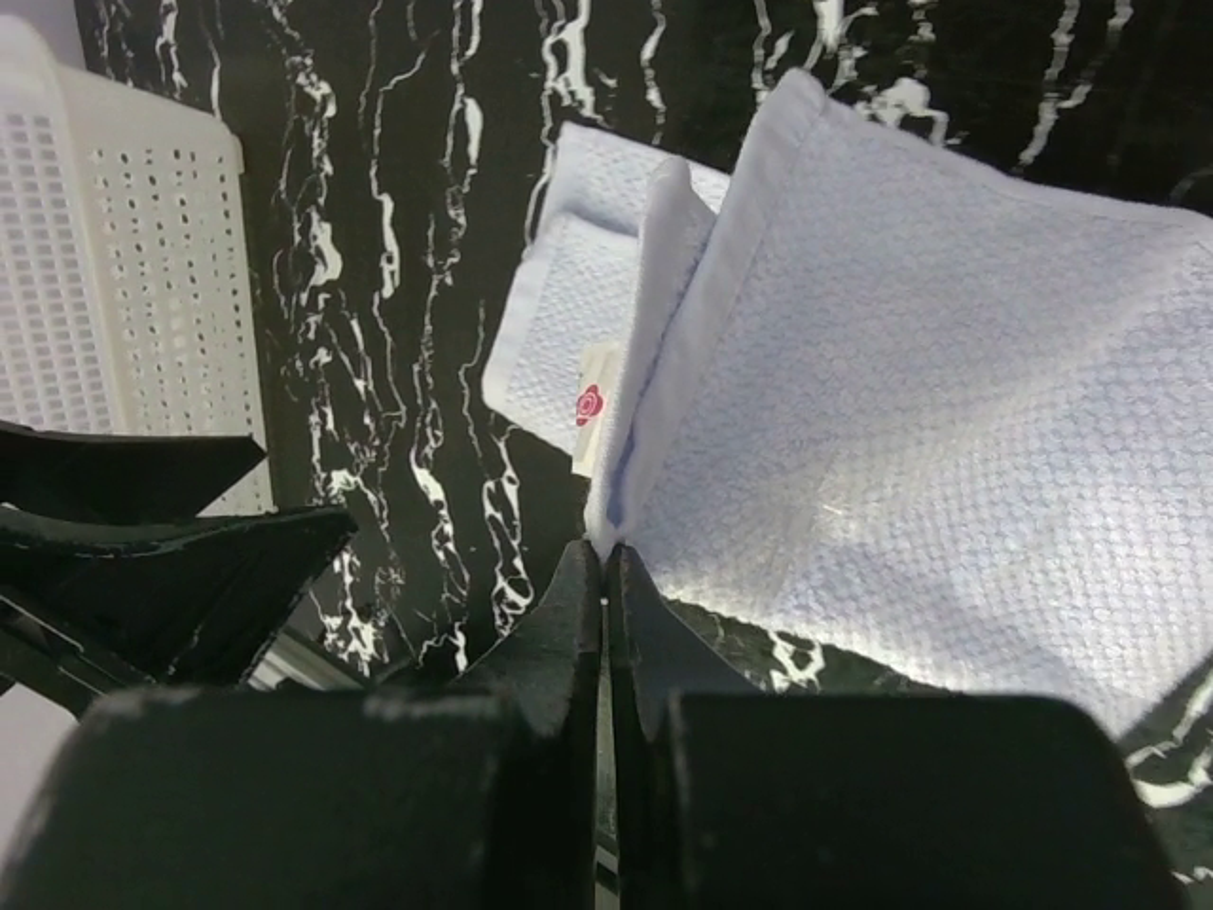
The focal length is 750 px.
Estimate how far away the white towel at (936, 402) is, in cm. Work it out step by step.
Actual span ≈ 14.8 cm
Opposite edges: (854, 651), (1011, 180)
Apparent span = sqrt((1011 - 854)^2 + (651 - 180)^2) = 496 px
Depth = focal length * actual span / apparent span = 750 * 14.8 / 496 = 22.4 cm
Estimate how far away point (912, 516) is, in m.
0.23
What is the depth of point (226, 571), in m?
0.23
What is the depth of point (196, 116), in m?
0.39
